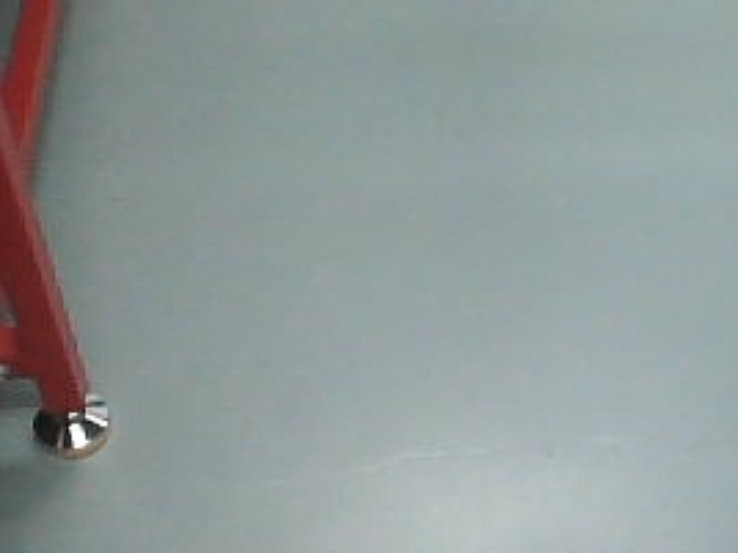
So how much further back is point [210, 48] than point [169, 425], then? Tell me briefly.
Relative to point [169, 425], point [210, 48] is further back by 0.45 metres.
Quick one: depth of point [23, 469]? Tell me briefly.
Seen from the camera, point [23, 469] lies at a depth of 1.44 metres.
Farther one, point [667, 397] or point [645, 39]? Tell me briefly.
Of point [667, 397] and point [645, 39], the one with the larger depth is point [645, 39].
Is point [177, 290] nearer than 3 metres to the camera or not? True or false?
true
Range to point [587, 551]? Tell me briefly.
From the viewpoint of this photo, point [587, 551] is 1.32 metres away.
How far is point [23, 469] from point [587, 551]? Tell me briefly.
A straight line from point [23, 469] to point [587, 551] would be 0.59 metres long.
